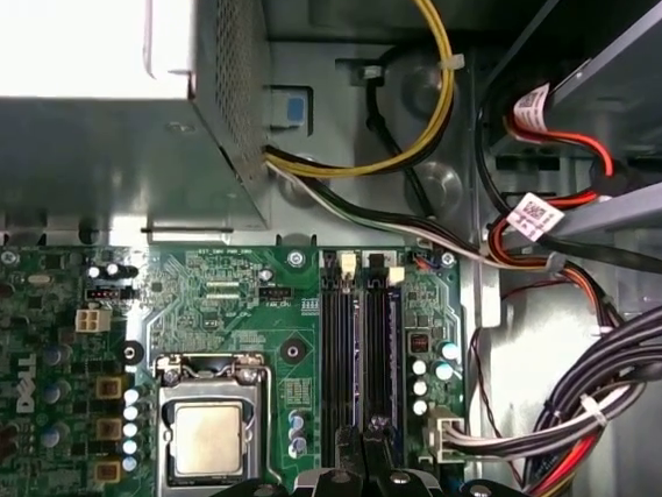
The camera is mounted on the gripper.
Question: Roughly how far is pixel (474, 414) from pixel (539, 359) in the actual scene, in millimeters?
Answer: About 47 mm apart.

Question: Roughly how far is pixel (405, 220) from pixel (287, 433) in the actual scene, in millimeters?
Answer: About 114 mm apart.

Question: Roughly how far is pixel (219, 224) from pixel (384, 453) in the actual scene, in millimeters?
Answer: About 127 mm apart.

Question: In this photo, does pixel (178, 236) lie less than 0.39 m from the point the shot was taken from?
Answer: yes

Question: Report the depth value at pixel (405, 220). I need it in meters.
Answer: Somewhere near 0.220 m.

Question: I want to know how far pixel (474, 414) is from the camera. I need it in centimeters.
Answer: Estimated at 22.3 cm.

